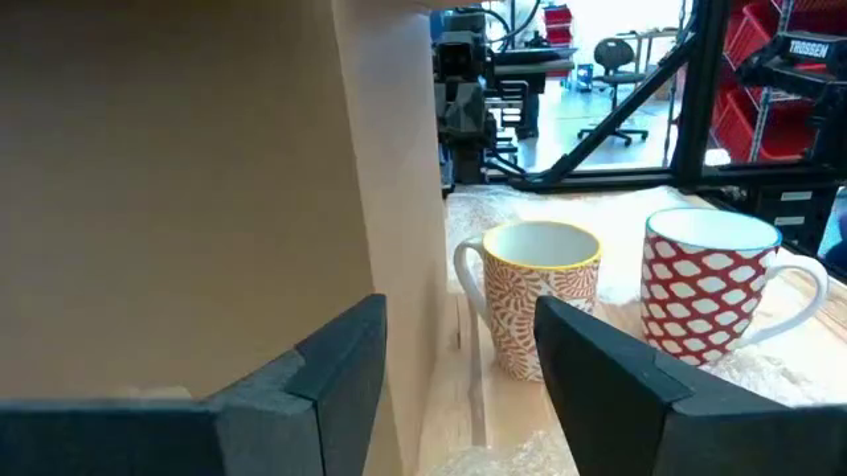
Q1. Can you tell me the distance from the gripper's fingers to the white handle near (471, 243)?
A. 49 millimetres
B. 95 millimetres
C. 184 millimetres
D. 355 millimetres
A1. C

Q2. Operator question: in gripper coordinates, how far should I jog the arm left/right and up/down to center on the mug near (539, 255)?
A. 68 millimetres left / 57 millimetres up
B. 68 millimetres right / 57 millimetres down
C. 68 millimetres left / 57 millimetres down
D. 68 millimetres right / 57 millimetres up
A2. B

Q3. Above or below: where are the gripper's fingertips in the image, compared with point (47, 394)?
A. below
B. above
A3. B

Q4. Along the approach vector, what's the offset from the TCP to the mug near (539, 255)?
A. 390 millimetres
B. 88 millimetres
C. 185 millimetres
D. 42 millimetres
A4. C

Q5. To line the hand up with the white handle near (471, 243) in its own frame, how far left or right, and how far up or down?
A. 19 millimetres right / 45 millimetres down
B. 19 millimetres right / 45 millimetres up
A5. A

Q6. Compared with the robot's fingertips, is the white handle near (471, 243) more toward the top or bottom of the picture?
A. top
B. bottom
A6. A

